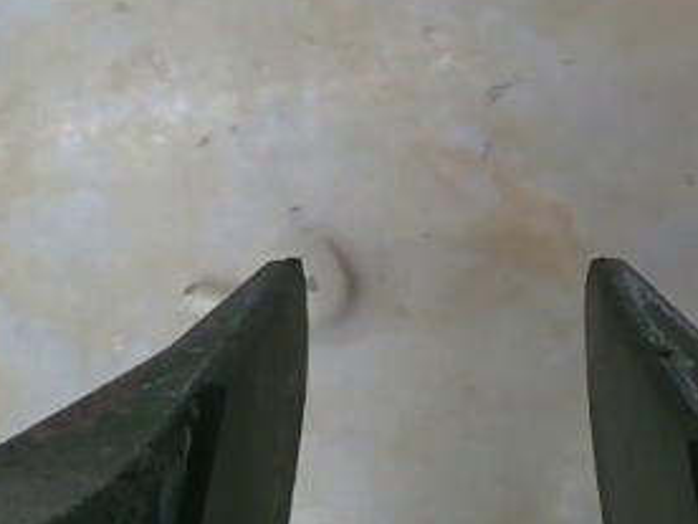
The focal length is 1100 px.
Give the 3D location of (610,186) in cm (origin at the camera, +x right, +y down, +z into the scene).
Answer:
(5.1, -1.5, 20.8)

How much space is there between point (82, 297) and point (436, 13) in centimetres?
8.9

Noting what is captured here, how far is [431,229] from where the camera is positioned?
0.699 feet

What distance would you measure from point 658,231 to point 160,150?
9.8 cm

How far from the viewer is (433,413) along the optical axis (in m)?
0.217

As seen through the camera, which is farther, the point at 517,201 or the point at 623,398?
the point at 517,201

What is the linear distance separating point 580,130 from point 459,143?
2.4cm

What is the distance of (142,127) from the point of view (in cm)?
21.8

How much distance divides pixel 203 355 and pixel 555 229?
11.6 centimetres

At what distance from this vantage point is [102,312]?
22.4cm

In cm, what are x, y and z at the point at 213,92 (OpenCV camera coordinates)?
(-2.6, -3.3, 21.6)

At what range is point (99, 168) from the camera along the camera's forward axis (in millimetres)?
220

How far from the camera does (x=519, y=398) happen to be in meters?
0.215

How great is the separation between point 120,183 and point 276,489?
110 millimetres

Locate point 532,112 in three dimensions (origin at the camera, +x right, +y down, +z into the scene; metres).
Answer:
(0.036, -0.029, 0.208)

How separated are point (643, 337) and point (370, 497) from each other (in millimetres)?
121

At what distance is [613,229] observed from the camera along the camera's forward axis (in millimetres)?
209

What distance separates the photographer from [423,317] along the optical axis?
0.215 metres

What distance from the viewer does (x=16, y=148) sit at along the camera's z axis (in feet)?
0.728
